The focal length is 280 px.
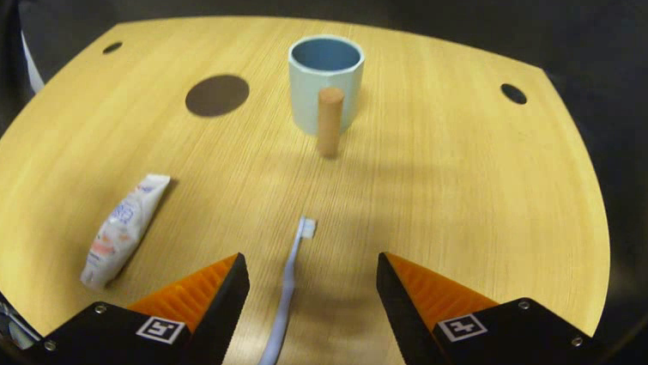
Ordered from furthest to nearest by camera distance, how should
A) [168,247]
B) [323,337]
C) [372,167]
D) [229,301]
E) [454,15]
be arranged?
[454,15]
[372,167]
[168,247]
[323,337]
[229,301]

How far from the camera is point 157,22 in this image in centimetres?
47.2

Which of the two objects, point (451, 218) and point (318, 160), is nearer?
point (451, 218)

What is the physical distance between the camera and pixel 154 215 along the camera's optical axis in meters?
0.250

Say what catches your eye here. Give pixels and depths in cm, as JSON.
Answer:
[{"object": "wooden counter", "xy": [461, 189], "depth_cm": 28.4}, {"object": "white toothpaste", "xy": [124, 241], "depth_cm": 20.9}, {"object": "toothbrush", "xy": [288, 285], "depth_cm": 22.4}, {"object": "cup", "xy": [323, 79], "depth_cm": 24.3}, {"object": "round dark coaster", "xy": [217, 96], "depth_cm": 35.2}]

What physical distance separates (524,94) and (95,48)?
0.987 meters

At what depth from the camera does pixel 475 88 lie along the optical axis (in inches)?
14.69

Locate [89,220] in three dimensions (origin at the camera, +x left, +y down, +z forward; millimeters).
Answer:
(273, 65, 236)

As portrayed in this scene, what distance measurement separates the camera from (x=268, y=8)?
0.433 metres

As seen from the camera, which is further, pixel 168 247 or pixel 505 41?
pixel 505 41

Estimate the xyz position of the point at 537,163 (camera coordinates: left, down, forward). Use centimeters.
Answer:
(-30.1, -1.5, 30.0)

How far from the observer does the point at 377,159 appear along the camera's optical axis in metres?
0.304

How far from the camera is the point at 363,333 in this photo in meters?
0.201

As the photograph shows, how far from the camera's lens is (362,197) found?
10.94 inches

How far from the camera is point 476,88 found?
0.374 m

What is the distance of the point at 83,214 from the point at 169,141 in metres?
0.161

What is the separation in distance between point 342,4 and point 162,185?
0.452m

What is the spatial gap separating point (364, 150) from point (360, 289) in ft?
0.564
